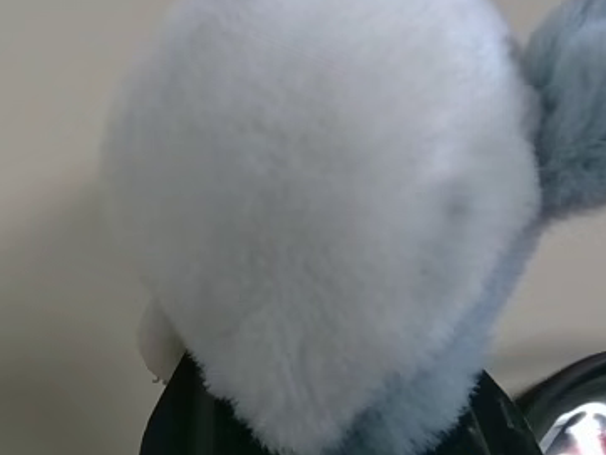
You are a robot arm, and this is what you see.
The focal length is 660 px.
Estimate the distance between the camera and the white-grey plush toy at (323, 186). Measure in m. Roughly is fine.
Answer: About 0.06 m.
What is the Euclidean distance between pixel (441, 57) and pixel (278, 338) (m)? Roughly is fine.
Answer: About 0.03 m.
Estimate how far from the lens pixel (278, 338) is. Measure in m. Roughly is fine.
Answer: About 0.06 m.
How far off is pixel (297, 181) from whoever took this picture (m)? Roughly is fine.
Answer: About 0.06 m.
Distance between pixel (236, 266) and pixel (297, 181) please
Measure in m. Roughly is fine.
Answer: About 0.01 m.
Guess how far pixel (441, 57) is from the lens. Measure in m. Roughly is fine.
Answer: About 0.07 m.
How far does the camera sit from pixel (486, 313) (m)? Roughly is fine.
Answer: About 0.07 m.
